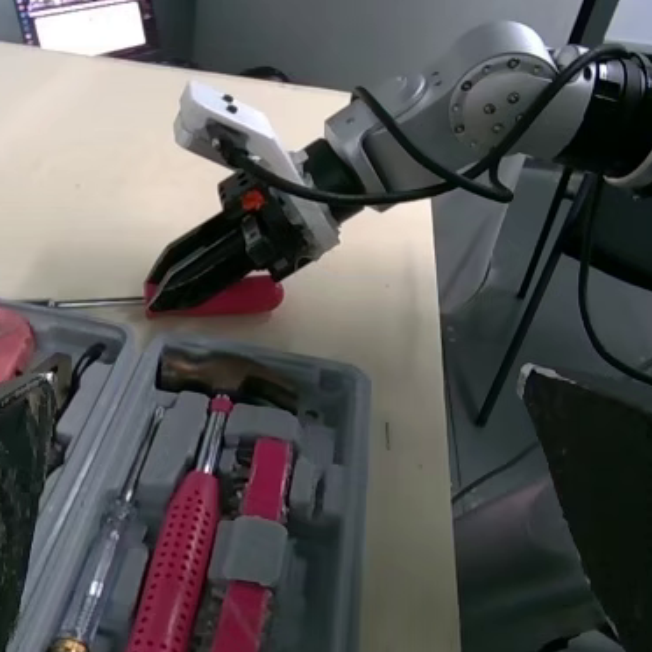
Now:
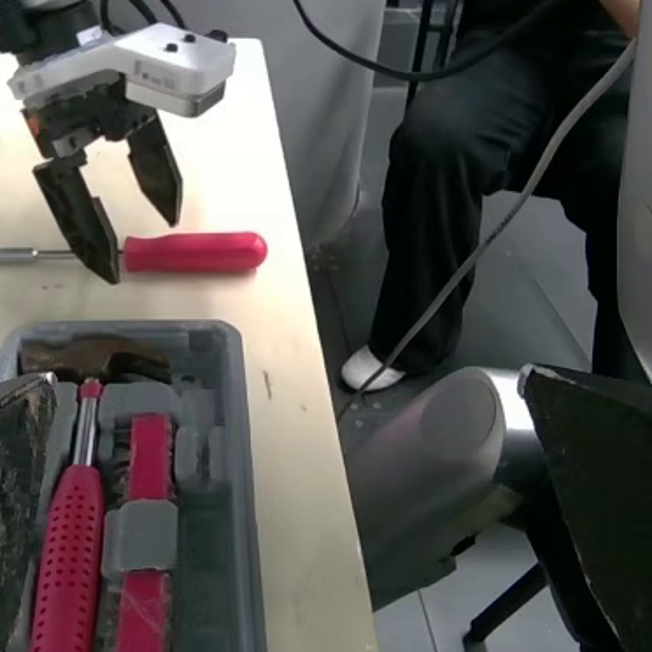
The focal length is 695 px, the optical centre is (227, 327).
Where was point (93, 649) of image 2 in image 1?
[191, 644]
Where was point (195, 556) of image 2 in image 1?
[298, 581]
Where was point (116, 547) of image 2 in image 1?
[225, 555]
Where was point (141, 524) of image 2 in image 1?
[251, 539]
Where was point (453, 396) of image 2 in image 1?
hidden
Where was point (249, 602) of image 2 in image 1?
[344, 637]
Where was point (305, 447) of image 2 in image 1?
[417, 504]
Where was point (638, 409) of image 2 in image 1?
on the gripper
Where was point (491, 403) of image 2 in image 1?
hidden
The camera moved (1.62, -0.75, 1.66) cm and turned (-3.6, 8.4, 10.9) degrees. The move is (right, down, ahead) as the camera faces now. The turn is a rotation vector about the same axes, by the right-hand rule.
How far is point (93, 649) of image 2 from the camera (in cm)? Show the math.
In image 1: (191, 644)
Lens distortion: small
Corrected for the turn = (191, 644) rotated by (3.6, -8.4, -10.9) degrees = (146, 607)
Parallax in x = 146 − 93 = 53 px
Pixels from centre = 146 − 227 = -81 px
Depth = (focal length × move right − pixels from centre × move ahead) ÷ parallax = (695 × 1.62 − (-81) × 1.66) ÷ 53 = (1125.9 − (-134.46)) ÷ 53 = 1260.36 ÷ 53 = 23.8 cm
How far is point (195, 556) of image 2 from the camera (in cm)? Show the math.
In image 1: (298, 581)
Lens distortion: small
Corrected for the turn = (298, 581) rotated by (3.6, -8.4, -10.9) degrees = (237, 523)
Parallax in x = 237 − 195 = 42 px
Pixels from centre = 237 − 227 = 10 px
Depth = (focal length × move right − pixels from centre × move ahead) ÷ parallax = (695 × 1.62 − 10 × 1.66) ÷ 42 = (1125.9 − 16.6) ÷ 42 = 1109.3 ÷ 42 = 26.4 cm
